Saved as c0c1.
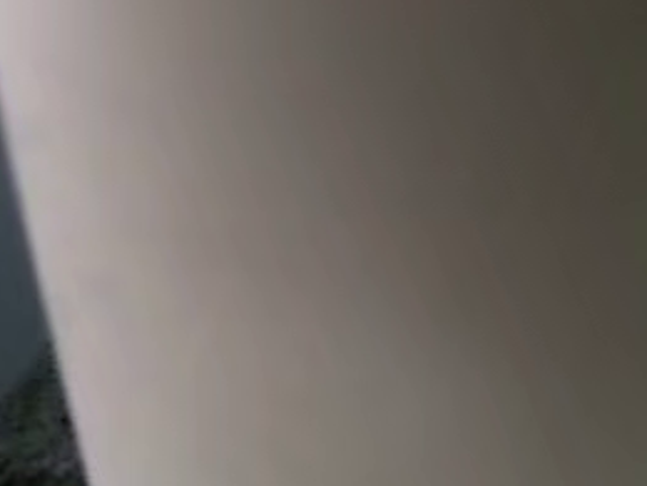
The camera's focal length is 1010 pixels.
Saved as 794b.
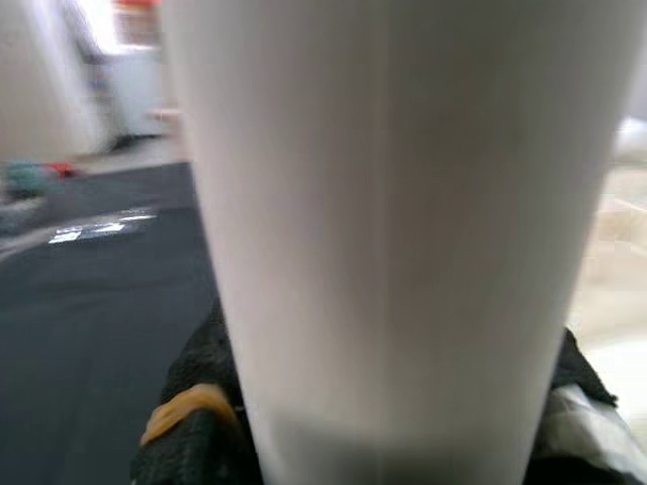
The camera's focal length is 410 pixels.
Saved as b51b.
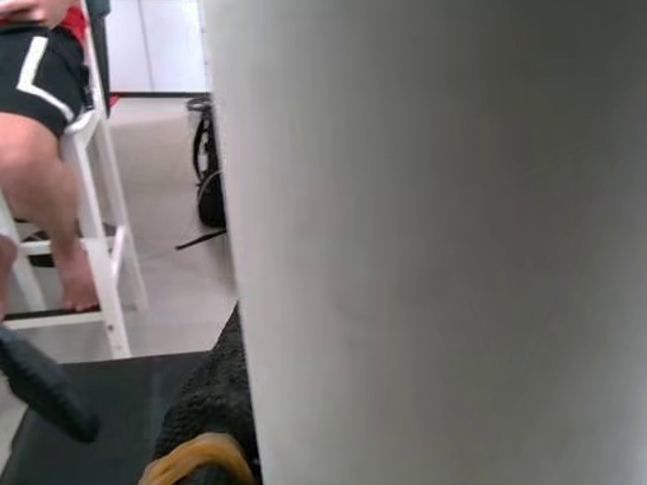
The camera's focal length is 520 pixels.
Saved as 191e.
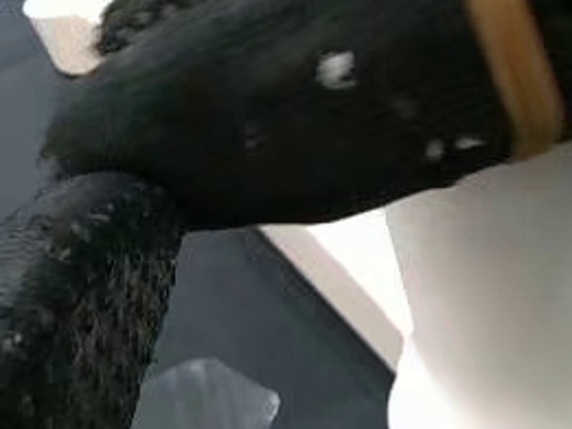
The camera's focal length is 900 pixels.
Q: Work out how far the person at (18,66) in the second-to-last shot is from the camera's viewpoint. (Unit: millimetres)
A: approx. 952 mm
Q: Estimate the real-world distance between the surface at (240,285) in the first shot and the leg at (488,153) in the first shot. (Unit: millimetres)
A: approx. 14 mm
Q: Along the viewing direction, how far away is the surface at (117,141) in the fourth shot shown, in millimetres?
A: approx. 98 mm
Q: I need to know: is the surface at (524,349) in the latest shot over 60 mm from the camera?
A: yes
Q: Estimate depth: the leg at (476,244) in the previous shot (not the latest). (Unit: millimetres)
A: approx. 42 mm
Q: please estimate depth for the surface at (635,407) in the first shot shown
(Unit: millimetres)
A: approx. 48 mm
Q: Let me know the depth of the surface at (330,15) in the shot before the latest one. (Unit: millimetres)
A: approx. 38 mm
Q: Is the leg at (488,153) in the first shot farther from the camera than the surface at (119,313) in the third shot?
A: no
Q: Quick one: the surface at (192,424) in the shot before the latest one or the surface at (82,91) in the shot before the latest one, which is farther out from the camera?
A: the surface at (82,91) in the shot before the latest one
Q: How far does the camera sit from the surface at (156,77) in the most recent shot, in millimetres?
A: approx. 95 mm
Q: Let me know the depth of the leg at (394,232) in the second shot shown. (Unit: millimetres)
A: approx. 46 mm
